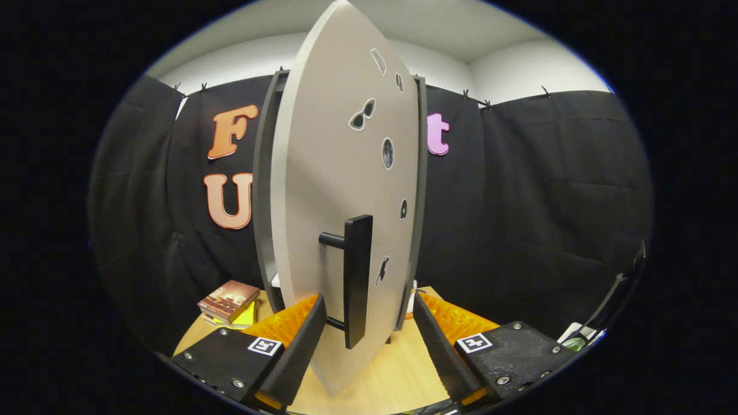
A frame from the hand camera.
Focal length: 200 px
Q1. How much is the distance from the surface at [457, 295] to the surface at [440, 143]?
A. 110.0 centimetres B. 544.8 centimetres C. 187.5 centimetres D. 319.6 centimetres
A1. A

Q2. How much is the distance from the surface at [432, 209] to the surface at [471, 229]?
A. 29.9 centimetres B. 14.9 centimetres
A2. A

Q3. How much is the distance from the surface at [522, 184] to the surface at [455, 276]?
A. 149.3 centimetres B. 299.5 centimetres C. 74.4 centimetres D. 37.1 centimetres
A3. C

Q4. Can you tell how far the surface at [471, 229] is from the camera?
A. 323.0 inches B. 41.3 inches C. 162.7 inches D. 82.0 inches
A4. B

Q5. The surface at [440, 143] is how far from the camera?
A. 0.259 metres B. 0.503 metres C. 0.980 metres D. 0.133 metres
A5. C

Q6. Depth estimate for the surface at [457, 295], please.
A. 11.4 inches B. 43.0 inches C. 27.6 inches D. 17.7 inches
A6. B

